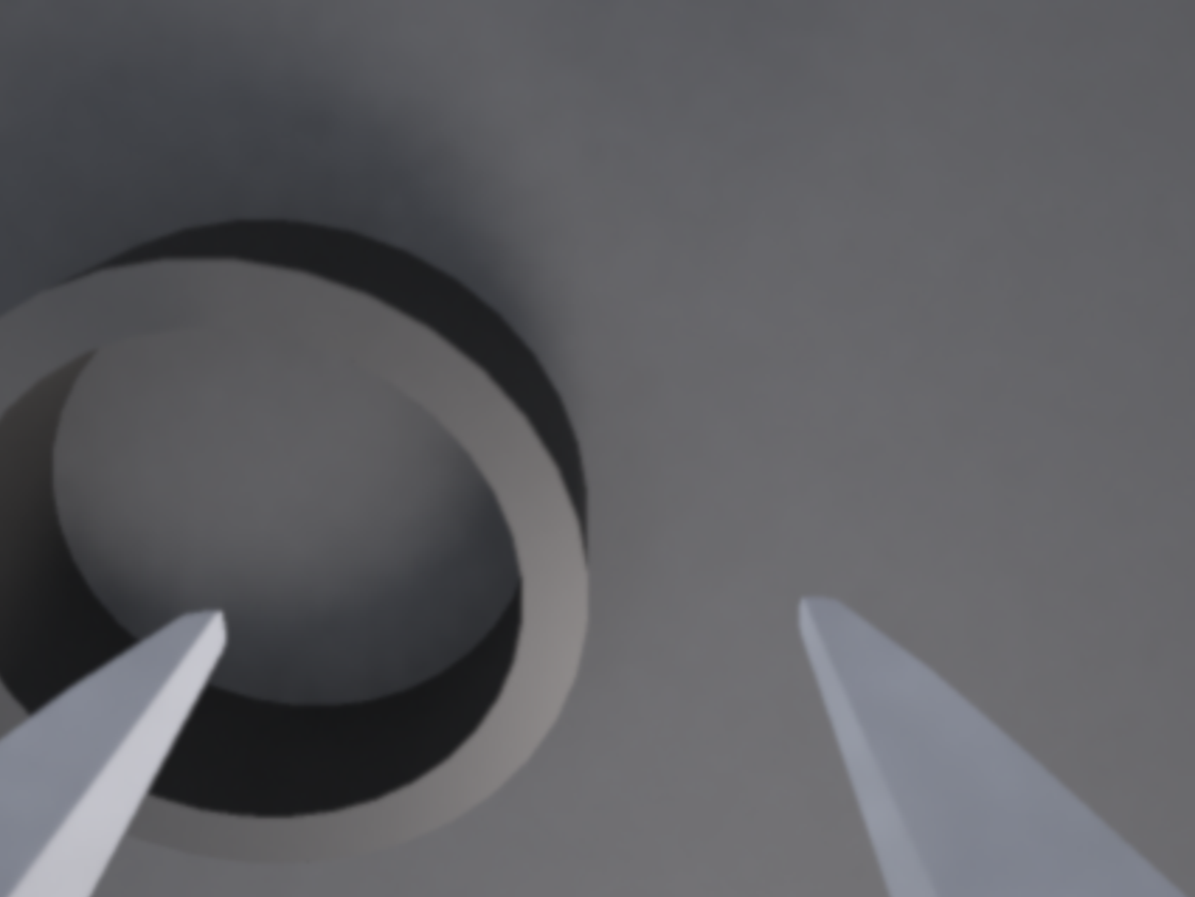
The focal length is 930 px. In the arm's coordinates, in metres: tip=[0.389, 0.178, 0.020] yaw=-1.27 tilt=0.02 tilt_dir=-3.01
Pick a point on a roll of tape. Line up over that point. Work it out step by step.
Roll of tape: at (237, 749)
Going straight down, the gripper lands at: (520, 541)
Gap right in the image ~ -0.048 m
Gap up in the image ~ -0.044 m
Image right, in the arm's axes = (cos(yaw), sin(yaw)) = (cos(-1.27), sin(-1.27)) = (0.296, -0.955)
Image up, in the arm's axes = (-sin(yaw), cos(yaw)) = (0.955, 0.296)
Move = gap right * image right + gap up * image up = -0.048 * (0.296, -0.955) + (-0.044) * (0.955, 0.296) = (-0.056, 0.033) m
Goal = tip + move = (0.389, 0.178) + (-0.056, 0.033) = (0.333, 0.211) m
Length of the move = sqrt((-0.056)**2 + 0.033**2) = 0.065 m
Already lined up (within 0.02 m)? 0.065 >= 0.02, so no
